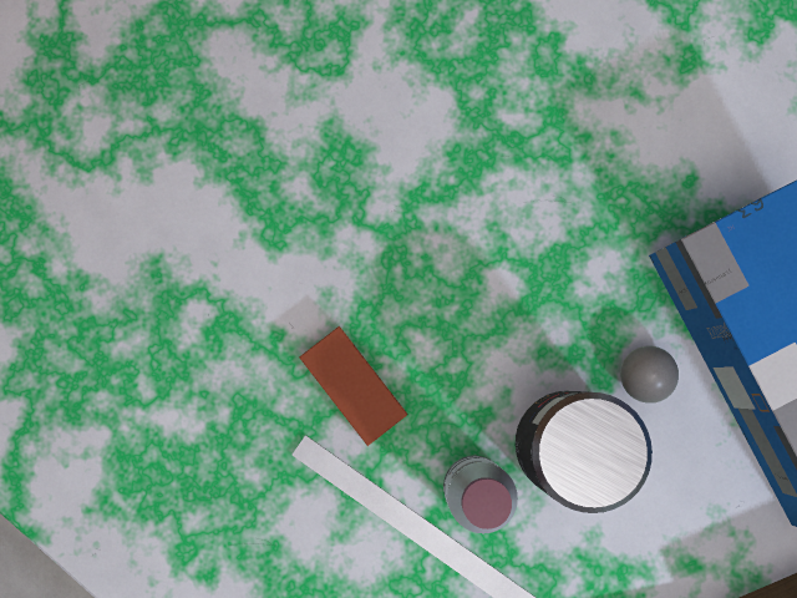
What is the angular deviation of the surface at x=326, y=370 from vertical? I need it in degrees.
90

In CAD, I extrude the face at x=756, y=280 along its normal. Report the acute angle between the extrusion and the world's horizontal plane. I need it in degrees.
90

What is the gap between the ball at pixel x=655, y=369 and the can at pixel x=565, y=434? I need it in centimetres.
1.6

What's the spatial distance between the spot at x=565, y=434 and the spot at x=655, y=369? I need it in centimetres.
10.8

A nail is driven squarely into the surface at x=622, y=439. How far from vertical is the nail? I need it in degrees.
0

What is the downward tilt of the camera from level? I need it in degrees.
86

